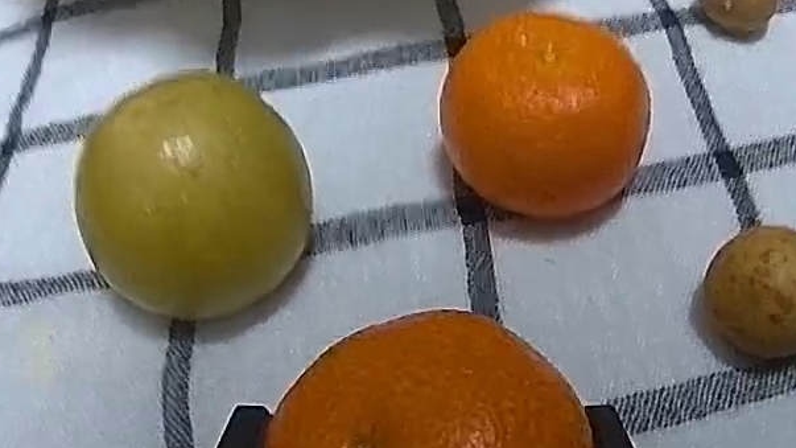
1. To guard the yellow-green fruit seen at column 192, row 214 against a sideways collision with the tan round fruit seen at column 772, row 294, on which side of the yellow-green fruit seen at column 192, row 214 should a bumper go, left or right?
right
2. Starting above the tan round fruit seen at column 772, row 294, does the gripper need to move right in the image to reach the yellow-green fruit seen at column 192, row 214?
no
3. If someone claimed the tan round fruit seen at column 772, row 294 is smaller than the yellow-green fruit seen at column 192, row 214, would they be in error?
no
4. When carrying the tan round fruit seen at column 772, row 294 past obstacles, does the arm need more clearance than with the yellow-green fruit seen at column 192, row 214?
no
